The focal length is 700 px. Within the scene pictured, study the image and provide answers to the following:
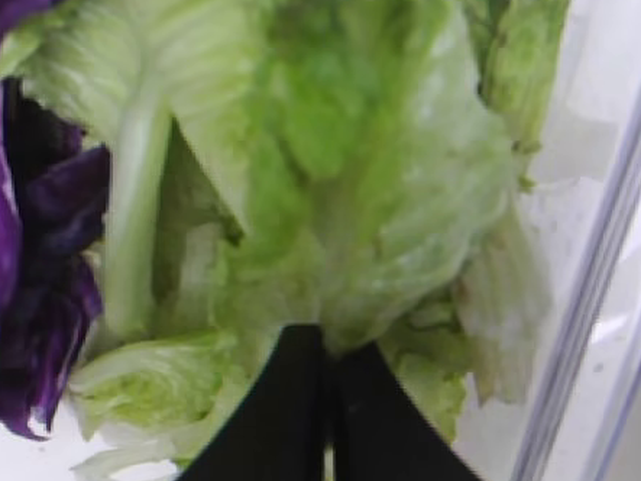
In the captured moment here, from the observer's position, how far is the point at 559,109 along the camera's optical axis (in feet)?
0.464

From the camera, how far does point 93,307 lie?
155 millimetres

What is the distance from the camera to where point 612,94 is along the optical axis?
0.455 feet

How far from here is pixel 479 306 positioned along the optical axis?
0.119 m

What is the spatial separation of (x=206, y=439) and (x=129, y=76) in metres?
0.075

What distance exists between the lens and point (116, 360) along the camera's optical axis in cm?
14.4

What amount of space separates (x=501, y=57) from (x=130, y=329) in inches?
3.44

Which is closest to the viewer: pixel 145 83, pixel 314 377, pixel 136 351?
pixel 314 377

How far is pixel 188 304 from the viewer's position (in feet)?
0.471

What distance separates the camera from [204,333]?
138 millimetres

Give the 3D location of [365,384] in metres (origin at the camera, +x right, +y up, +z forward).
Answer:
(0.006, -0.019, 0.098)

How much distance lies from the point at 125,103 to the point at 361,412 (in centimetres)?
7.0

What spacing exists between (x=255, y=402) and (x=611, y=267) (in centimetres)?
9.4

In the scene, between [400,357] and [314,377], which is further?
[400,357]

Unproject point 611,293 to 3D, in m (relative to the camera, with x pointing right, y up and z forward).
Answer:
(0.064, -0.011, 0.156)

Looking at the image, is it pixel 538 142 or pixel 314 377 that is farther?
pixel 538 142

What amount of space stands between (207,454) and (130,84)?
0.231 feet

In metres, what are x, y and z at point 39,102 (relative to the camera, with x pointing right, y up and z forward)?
(-0.051, 0.025, 0.129)

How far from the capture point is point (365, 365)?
10.3 cm

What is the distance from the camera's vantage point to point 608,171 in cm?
14.5

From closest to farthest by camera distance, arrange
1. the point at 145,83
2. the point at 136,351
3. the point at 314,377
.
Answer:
1. the point at 314,377
2. the point at 145,83
3. the point at 136,351

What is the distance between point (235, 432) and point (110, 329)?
68 mm

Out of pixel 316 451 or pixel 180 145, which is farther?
pixel 180 145
